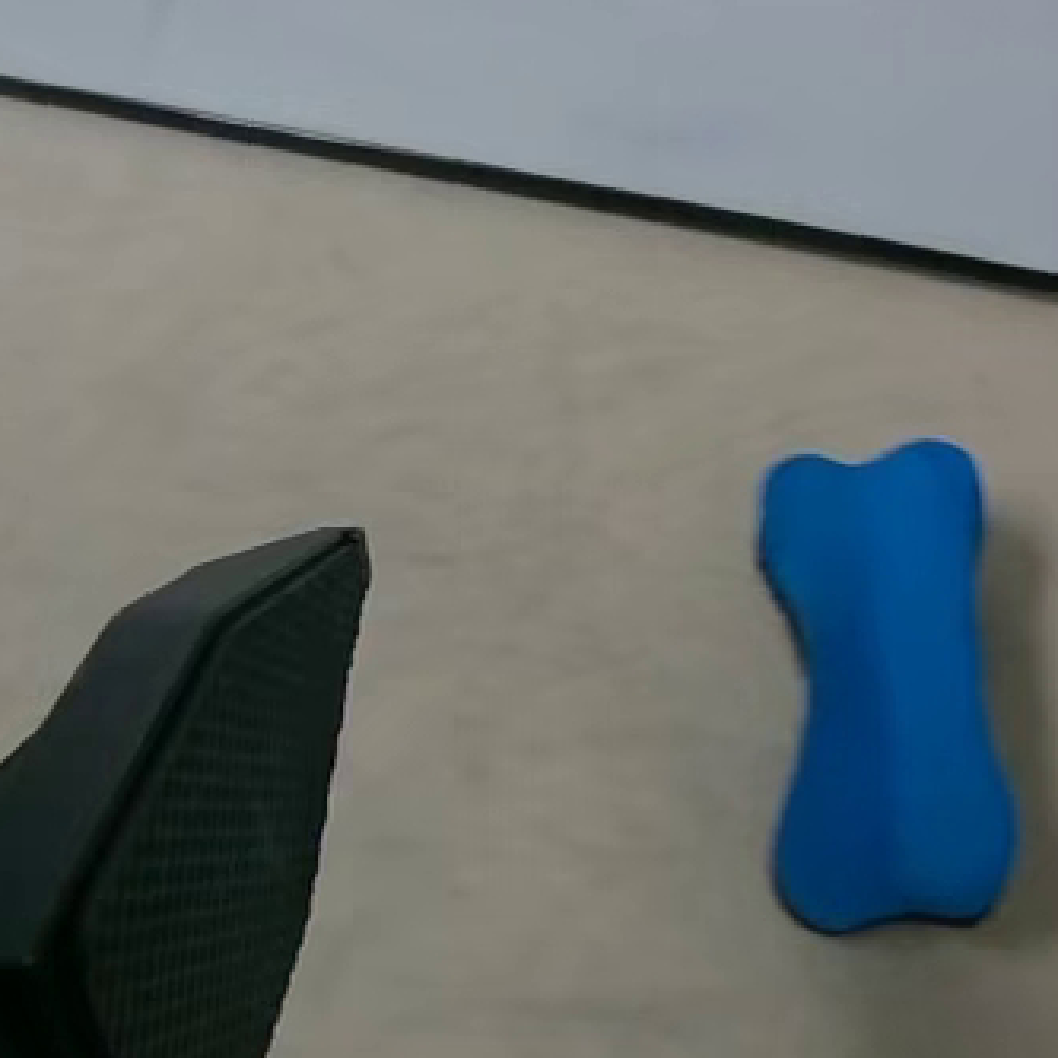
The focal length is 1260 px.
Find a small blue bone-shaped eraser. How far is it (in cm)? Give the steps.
Location: (888, 681)
Endpoints: (880, 457), (899, 924)
Apparent size = sqrt((899 - 880)**2 + (924 - 457)**2) = 467 px
Actual size ~ 6.8 cm
Distance = focal length * actual size / apparent size = 1260 * 6.8 / 467 = 18.3 cm
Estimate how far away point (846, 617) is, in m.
0.180
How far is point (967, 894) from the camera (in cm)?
15.5
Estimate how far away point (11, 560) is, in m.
0.210
